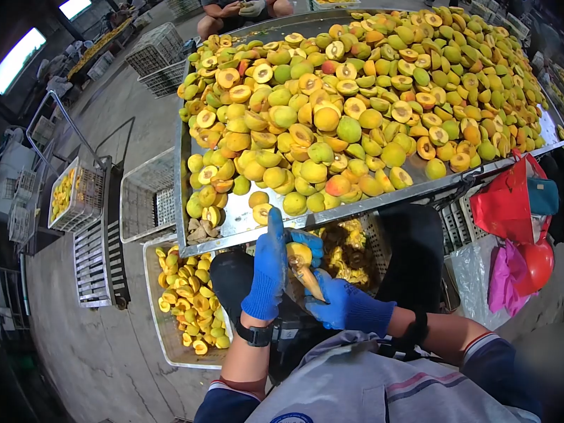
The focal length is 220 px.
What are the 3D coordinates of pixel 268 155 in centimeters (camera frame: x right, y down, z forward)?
(-3.0, -12.7, 48.1)

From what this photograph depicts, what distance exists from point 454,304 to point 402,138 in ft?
2.194

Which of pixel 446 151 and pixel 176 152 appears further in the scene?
pixel 176 152

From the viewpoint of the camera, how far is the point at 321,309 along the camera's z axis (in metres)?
0.299

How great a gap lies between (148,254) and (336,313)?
2.733 ft

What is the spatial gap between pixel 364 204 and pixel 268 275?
0.297 metres

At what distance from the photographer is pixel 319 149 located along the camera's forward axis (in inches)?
18.13

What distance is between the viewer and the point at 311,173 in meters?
0.489

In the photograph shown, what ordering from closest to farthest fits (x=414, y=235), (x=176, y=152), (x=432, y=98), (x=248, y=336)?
(x=248, y=336) → (x=414, y=235) → (x=432, y=98) → (x=176, y=152)

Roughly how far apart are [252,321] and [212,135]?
52.3 cm

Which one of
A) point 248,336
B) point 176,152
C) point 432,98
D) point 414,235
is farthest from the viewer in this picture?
point 176,152

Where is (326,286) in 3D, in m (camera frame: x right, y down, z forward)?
(0.065, 0.112, 0.305)

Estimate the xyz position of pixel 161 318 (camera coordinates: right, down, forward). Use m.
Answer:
(-0.519, 0.448, 0.738)

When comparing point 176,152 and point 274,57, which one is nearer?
point 274,57

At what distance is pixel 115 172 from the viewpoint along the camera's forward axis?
1.269 m

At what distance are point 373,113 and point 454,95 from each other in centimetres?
46.5

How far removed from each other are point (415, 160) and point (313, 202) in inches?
13.62

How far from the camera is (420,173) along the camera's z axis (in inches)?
20.34

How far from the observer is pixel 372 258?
2.585 ft

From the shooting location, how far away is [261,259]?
0.295 m

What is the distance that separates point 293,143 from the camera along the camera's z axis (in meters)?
0.519

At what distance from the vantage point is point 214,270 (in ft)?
1.503

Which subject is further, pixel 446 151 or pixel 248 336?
pixel 446 151
